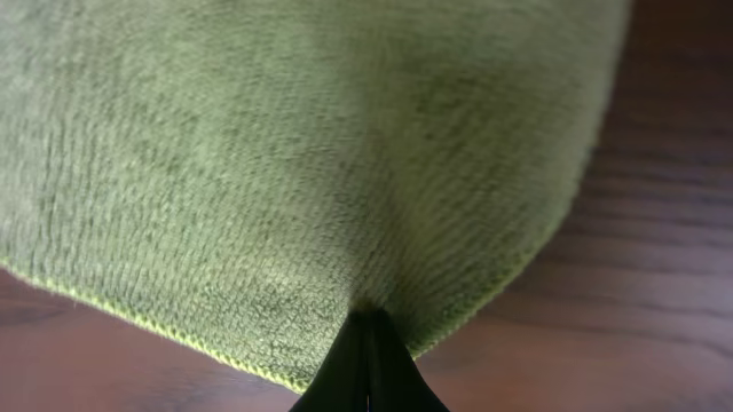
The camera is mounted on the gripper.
The actual distance between point (108, 40) and point (514, 197) is close to 8 centimetres.
Measured from the camera, point (514, 197) is 8 centimetres away.
The segment joining point (136, 228) and point (205, 105) has a length of 3 centimetres.
Weighing point (205, 105) against point (77, 301) for camera distance, the nearer is point (205, 105).
